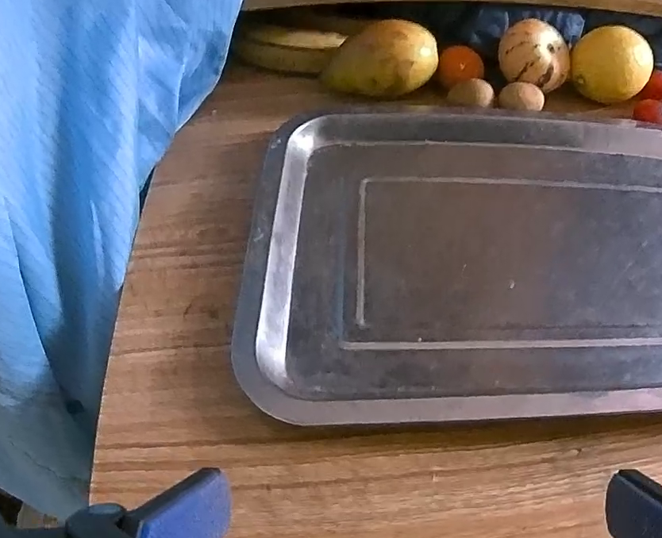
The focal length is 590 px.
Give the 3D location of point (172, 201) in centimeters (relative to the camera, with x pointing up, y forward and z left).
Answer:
(4.1, 33.7, 9.3)

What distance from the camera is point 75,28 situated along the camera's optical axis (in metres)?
0.265

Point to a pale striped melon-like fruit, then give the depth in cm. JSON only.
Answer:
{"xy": [534, 53], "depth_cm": 34.4}

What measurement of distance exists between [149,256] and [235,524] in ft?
0.506

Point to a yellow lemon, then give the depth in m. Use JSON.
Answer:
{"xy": [612, 63], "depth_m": 0.343}

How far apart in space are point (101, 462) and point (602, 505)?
0.693 ft

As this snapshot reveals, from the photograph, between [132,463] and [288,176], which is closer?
[132,463]

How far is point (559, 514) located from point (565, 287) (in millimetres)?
117

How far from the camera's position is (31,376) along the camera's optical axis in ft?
0.952

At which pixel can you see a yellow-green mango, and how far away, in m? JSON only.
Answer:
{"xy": [383, 57], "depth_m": 0.351}

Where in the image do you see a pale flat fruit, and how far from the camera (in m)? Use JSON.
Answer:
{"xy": [290, 56], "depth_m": 0.399}

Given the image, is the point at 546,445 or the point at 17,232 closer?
the point at 546,445

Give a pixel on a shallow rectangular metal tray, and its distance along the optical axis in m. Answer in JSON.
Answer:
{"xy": [286, 226], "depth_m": 0.307}

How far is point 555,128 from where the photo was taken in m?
0.338

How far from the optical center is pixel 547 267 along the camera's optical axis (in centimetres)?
28.5

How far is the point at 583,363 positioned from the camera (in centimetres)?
24.7

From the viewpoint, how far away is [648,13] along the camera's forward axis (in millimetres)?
364

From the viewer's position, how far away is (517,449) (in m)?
0.223

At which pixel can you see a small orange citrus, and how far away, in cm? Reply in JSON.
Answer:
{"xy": [461, 65], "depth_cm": 36.8}

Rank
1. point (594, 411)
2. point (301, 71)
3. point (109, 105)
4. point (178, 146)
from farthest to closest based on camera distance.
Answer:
point (301, 71) → point (178, 146) → point (109, 105) → point (594, 411)

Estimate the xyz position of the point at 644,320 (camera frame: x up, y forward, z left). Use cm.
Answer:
(-2.3, 25.9, -15.2)

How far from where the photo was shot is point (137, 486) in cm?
22.6
